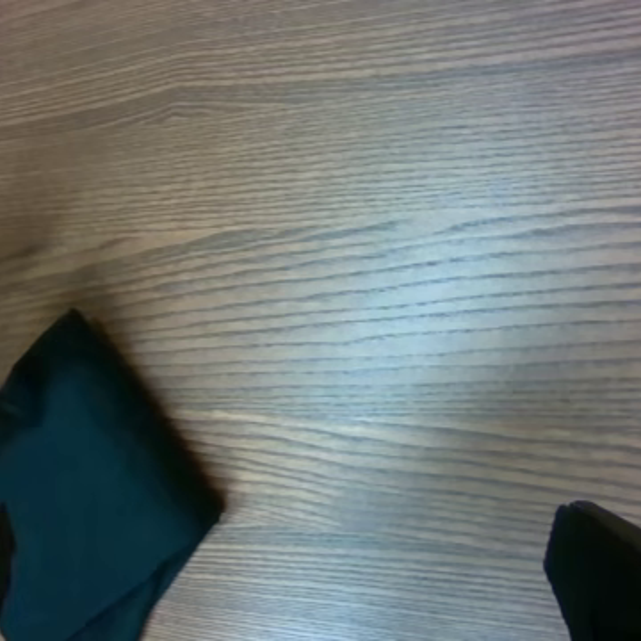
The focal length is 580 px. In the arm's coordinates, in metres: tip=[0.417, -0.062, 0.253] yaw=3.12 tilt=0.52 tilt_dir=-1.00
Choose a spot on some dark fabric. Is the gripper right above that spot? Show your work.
Dark fabric: at (97, 481)
Spot straight below the gripper: (416, 378)
Error right in the image ≈ -0.199 m
Error up in the image ≈ -0.071 m
Image right, in the arm's axes = (cos(yaw), sin(yaw)) = (cos(3.12), sin(3.12)) = (-1.000, 0.022)
Image up, in the arm's axes = (-sin(yaw), cos(yaw)) = (-0.022, -1.000)
Move = error right × image right + error up × image up = -0.199 × (-1.000, 0.022) + (-0.071) × (-0.022, -1.000) = (0.201, 0.067) m
Target = tip + move = (0.417, -0.062) + (0.201, 0.067) = (0.618, 0.005) m
Length of the move = √(0.201² + 0.067²) = 0.212 m
Lined up (within 0.02 m)? 0.212 ≥ 0.02, so no
